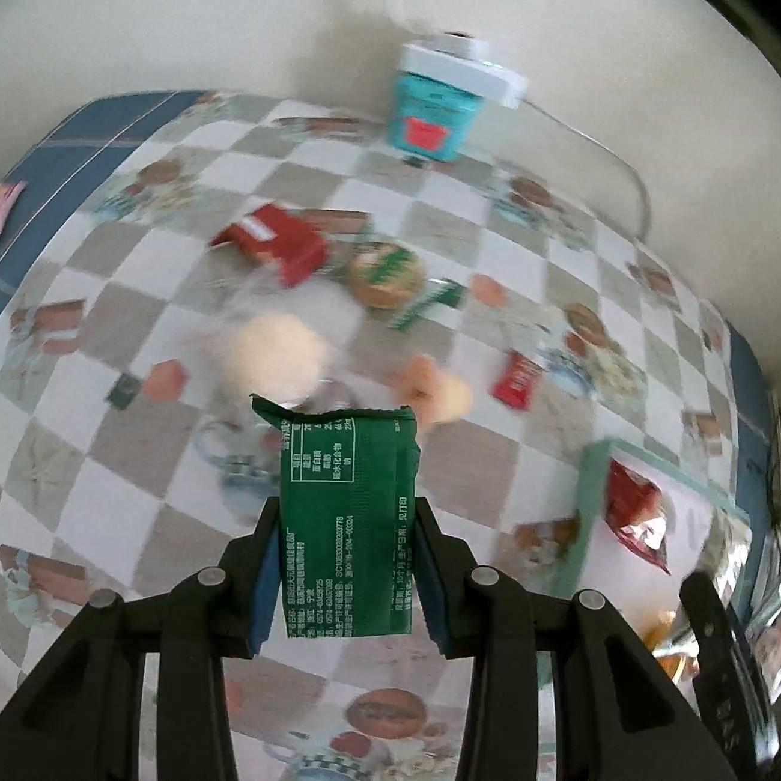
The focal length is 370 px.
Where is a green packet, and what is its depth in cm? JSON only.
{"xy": [348, 523], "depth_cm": 9.9}
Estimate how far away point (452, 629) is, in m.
0.06
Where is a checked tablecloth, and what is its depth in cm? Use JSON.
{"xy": [153, 457], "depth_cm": 20.4}
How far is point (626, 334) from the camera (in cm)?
27.0
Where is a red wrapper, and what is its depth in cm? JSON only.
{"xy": [637, 511], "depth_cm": 17.0}
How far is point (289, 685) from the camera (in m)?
0.17
